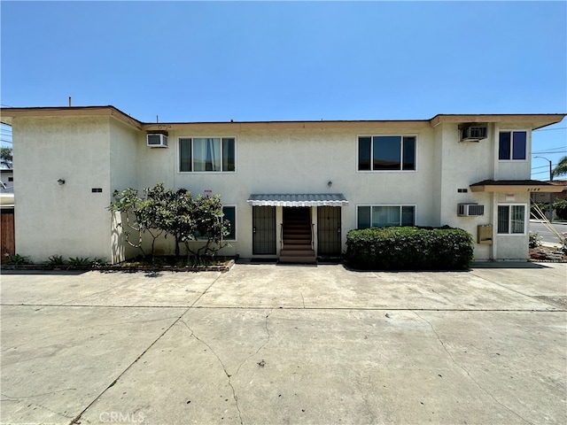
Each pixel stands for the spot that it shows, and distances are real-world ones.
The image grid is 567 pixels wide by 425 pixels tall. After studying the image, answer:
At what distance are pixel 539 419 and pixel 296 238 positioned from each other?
32.2ft

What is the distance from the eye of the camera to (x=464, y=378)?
3615 mm

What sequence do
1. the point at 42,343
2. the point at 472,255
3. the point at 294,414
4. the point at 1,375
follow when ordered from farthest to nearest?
1. the point at 472,255
2. the point at 42,343
3. the point at 1,375
4. the point at 294,414

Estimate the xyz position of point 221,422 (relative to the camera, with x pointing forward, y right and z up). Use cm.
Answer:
(282, -69, -231)

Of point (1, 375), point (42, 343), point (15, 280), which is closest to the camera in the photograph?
point (1, 375)

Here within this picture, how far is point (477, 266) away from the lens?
10.4 m

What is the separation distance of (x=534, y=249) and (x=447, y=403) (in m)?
15.2

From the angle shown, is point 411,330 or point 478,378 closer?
point 478,378

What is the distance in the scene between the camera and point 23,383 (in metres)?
3.47

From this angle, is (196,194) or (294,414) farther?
(196,194)

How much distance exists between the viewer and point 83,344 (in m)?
4.48

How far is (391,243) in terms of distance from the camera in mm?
9695

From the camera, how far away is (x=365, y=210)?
39.1 ft

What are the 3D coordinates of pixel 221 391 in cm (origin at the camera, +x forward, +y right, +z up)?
(331, -81, -231)

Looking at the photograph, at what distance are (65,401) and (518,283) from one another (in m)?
11.4

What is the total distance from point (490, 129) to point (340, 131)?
636 centimetres

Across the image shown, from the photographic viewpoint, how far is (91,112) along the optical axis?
9.74 metres

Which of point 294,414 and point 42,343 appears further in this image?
point 42,343

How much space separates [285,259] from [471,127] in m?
9.54

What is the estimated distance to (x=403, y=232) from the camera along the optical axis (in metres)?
10.0

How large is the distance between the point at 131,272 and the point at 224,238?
12.9ft

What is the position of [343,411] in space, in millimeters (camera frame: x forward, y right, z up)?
(2996, 698, -2323)

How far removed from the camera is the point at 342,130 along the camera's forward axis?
11.7 meters
